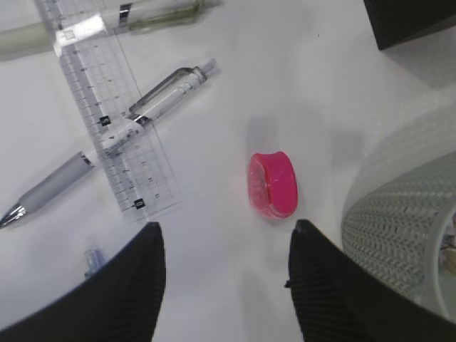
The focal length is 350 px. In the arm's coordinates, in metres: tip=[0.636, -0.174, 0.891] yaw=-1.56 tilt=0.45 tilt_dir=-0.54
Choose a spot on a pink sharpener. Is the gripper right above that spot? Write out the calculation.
Pink sharpener: at (271, 178)
Spot straight below the gripper: (184, 191)
Gap right in the picture ≈ 0.044 m
Gap up in the picture ≈ 0.010 m
Picture right, in the arm's axes = (cos(yaw), sin(yaw)) = (cos(-1.56), sin(-1.56)) = (0.011, -1.000)
Picture up, in the arm's axes = (-sin(yaw), cos(yaw)) = (1.000, 0.011)
Move = gap right × picture right + gap up × picture up = 0.044 × (0.011, -1.000) + 0.010 × (1.000, 0.011) = (0.010, -0.044) m
Target = tip + move = (0.636, -0.174) + (0.010, -0.044) = (0.646, -0.218) m
Distance to move = √(0.010² + (-0.044)²) = 0.045 m
Lined up (within 0.02 m)? 0.045 ≥ 0.02, so no
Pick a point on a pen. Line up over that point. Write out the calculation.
Pen: at (155, 103)
Spot straight below the gripper: (184, 191)
Gap right in the picture ≈ -0.017 m
Gap up in the picture ≈ 0.053 m
Picture right, in the arm's axes = (cos(yaw), sin(yaw)) = (cos(-1.56), sin(-1.56)) = (0.011, -1.000)
Picture up, in the arm's axes = (-sin(yaw), cos(yaw)) = (1.000, 0.011)
Move = gap right × picture right + gap up × picture up = -0.017 × (0.011, -1.000) + 0.053 × (1.000, 0.011) = (0.053, 0.018) m
Target = tip + move = (0.636, -0.174) + (0.053, 0.018) = (0.689, -0.156) m
Distance to move = √(0.053² + 0.018²) = 0.056 m
Lined up before the move (within 0.02 m)? 0.056 ≥ 0.02, so no
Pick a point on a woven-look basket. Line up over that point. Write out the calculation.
Woven-look basket: at (393, 229)
Spot straight below the gripper: (184, 191)
Gap right in the picture ≈ 0.097 m
Gap up in the picture ≈ -0.015 m
Picture right, in the arm's axes = (cos(yaw), sin(yaw)) = (cos(-1.56), sin(-1.56)) = (0.011, -1.000)
Picture up, in the arm's axes = (-sin(yaw), cos(yaw)) = (1.000, 0.011)
Move = gap right × picture right + gap up × picture up = 0.097 × (0.011, -1.000) + (-0.015) × (1.000, 0.011) = (-0.014, -0.097) m
Target = tip + move = (0.636, -0.174) + (-0.014, -0.097) = (0.622, -0.271) m
Distance to move = √((-0.014)² + (-0.097)²) = 0.098 m
Lined up before the move (within 0.02 m)? 0.098 ≥ 0.02, so no
